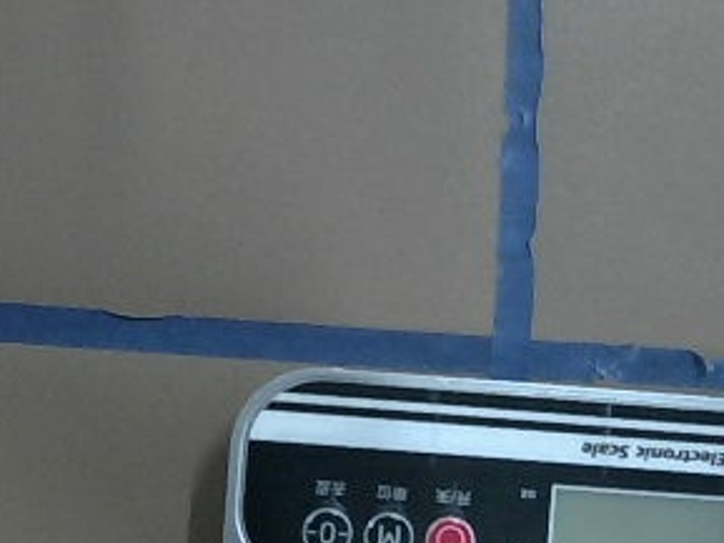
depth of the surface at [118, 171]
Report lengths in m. 0.293 m
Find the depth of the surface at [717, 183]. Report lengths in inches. 12.2 in
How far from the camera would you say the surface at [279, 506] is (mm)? 268 mm
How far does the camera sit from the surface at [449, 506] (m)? 0.272 m
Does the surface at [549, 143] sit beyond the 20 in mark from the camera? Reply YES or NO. NO
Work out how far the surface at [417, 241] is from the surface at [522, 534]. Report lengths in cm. 7.8 cm
